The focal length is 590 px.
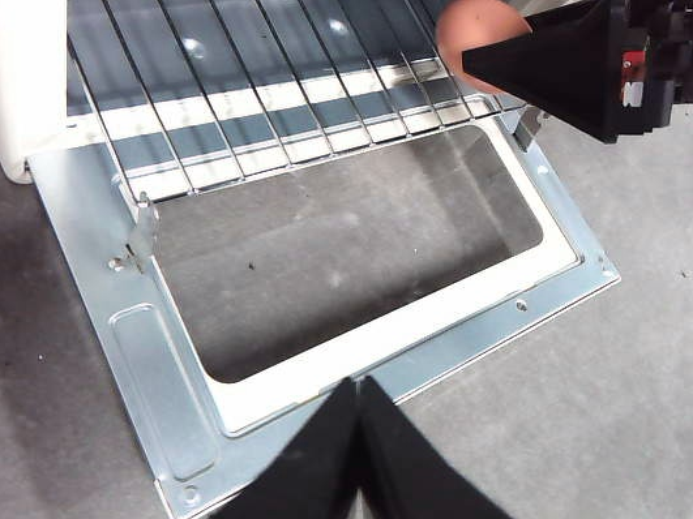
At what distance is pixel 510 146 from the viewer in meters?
0.42

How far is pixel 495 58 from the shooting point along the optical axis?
0.31m

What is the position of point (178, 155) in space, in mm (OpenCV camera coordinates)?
(-79, -49, 280)

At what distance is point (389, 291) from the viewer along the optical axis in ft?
1.15

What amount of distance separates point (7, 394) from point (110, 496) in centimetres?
6.1

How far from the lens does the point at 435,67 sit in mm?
381

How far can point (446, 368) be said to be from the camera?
1.017 ft

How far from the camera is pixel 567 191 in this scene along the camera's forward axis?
1.464 ft

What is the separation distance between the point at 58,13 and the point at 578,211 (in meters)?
0.35

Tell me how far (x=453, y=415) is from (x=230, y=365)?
0.13 meters

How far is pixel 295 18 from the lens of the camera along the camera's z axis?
371 mm

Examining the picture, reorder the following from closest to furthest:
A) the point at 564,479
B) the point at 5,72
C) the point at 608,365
the point at 5,72 < the point at 564,479 < the point at 608,365

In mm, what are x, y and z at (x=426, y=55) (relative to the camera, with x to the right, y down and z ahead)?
(54, -140, 402)

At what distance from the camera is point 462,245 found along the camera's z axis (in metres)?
0.39

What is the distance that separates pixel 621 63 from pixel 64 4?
0.738 feet

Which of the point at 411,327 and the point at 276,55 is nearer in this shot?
the point at 411,327

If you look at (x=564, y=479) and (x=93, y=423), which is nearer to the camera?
(x=93, y=423)

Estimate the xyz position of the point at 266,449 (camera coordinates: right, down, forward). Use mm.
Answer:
(-34, 81, 257)

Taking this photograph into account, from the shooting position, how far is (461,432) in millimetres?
332

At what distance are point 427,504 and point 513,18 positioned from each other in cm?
29.4

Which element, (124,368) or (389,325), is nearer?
(124,368)

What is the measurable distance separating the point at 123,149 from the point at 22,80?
73 millimetres

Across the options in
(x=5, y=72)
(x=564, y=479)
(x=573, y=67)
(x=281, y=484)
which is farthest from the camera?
(x=564, y=479)
